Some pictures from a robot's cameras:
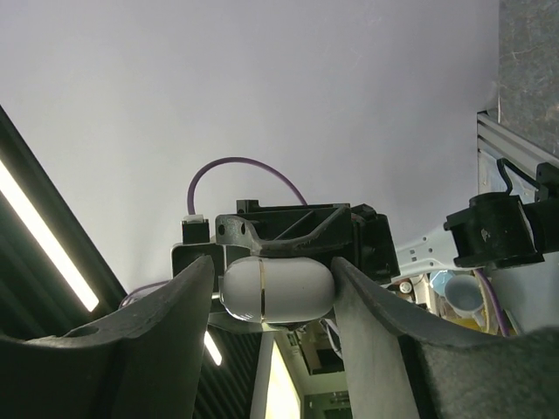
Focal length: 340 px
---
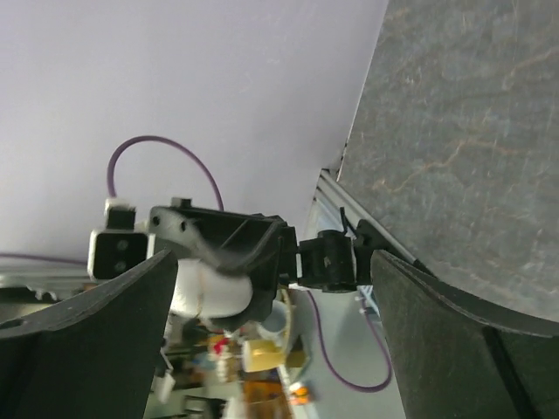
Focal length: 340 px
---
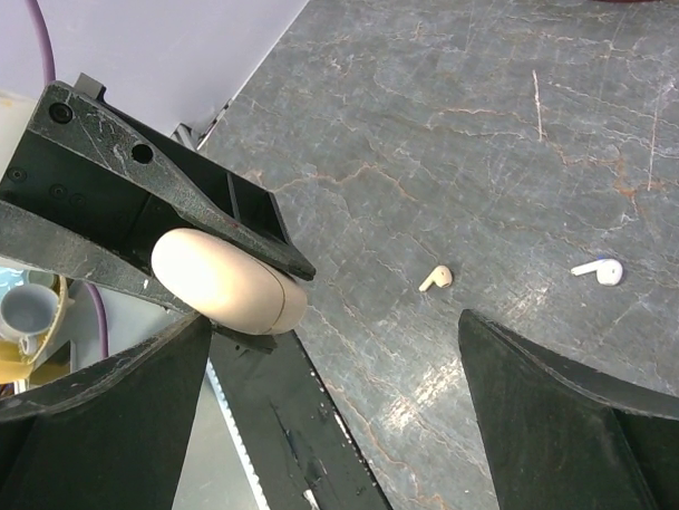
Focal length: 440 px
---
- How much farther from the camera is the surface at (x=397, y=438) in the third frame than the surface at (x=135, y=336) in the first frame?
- 30.0cm.
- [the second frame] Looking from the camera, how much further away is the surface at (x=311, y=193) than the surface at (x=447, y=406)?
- 73.7cm.
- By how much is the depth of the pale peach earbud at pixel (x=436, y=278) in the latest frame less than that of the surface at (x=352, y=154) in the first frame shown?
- 33.4cm.
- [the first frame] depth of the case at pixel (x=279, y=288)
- 12.5cm.
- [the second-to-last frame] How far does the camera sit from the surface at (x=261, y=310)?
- 22.4cm.
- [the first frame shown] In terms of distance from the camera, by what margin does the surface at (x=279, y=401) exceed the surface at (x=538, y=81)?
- 401.7cm.
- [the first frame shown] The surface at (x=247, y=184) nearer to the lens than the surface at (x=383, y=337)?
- No.
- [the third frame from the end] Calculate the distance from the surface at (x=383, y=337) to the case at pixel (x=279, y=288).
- 5.9cm.
